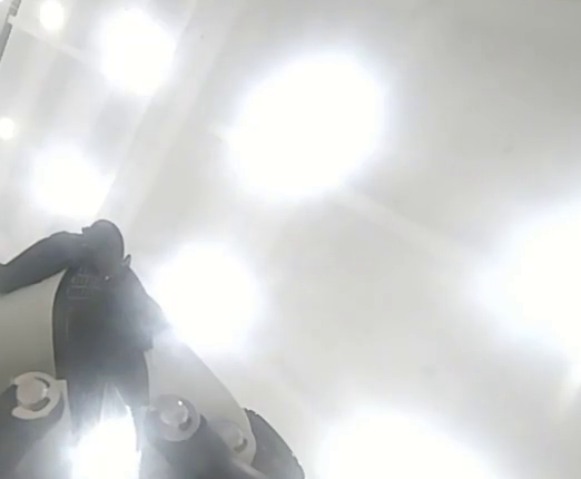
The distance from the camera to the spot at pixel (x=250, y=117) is 4.57 meters.
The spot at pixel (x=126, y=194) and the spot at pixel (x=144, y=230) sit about 0.41 meters from each other.
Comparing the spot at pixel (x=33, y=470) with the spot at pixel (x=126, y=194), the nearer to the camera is the spot at pixel (x=33, y=470).
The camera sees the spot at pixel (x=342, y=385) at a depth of 4.31 meters.
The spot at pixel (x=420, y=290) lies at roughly 4.23 meters from the camera.
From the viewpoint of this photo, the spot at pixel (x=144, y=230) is 4.71 meters away.
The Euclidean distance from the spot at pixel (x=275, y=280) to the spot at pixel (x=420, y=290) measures 1.05 meters.
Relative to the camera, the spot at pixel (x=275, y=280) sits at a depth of 4.44 meters.
